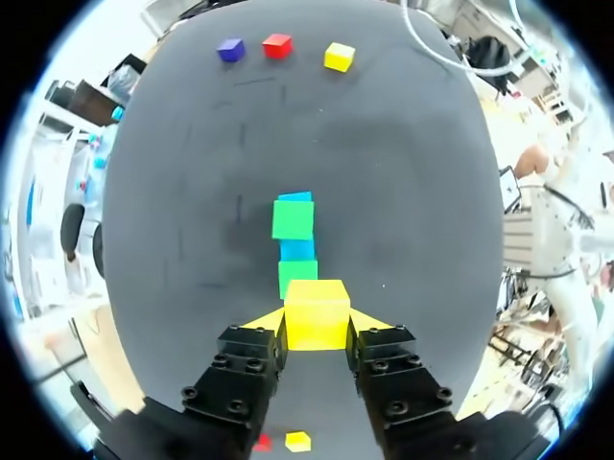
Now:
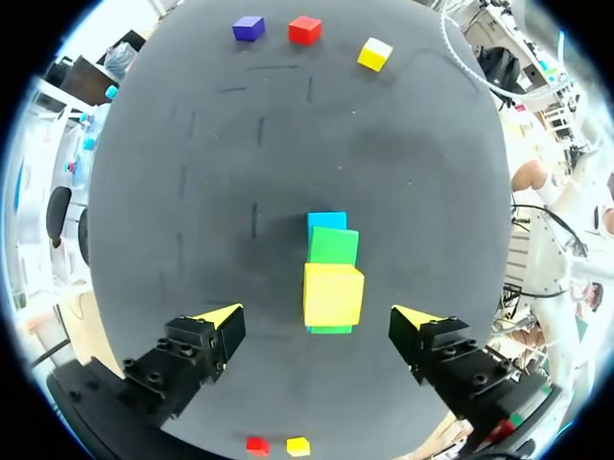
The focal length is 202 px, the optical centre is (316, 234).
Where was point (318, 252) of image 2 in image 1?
[281, 223]
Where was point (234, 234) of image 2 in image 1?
[224, 223]
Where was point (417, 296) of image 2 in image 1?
[400, 276]
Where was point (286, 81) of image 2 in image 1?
[262, 92]
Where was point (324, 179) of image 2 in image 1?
[297, 170]
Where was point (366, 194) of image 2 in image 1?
[337, 179]
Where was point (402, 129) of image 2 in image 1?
[369, 119]
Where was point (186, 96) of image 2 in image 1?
[182, 113]
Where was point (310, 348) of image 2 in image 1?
hidden
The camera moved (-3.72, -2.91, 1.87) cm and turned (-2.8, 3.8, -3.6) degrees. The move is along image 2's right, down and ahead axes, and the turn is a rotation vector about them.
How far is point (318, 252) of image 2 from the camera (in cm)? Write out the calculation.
Match in image 1: (281, 223)
Lens distortion: small
Corrected for the turn = (281, 223) rotated by (2.8, -3.8, 3.6) degrees = (268, 210)
Parallax in x = 268 - 318 = -50 px
Pixels from centre = 268 - 316 = -48 px
Depth = (focal length * move right - pixels from centre * move ahead) / parallax = (202 * (-3.72) - (-48) * 1.87) / (-50) = (-751.44 - (-89.76)) / (-50) = -661.68 / (-50) = 13.2 cm
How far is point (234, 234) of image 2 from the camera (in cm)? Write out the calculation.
Match in image 1: (224, 223)
Lens distortion: too large to triangulate
Depth ≈ 18.3 cm
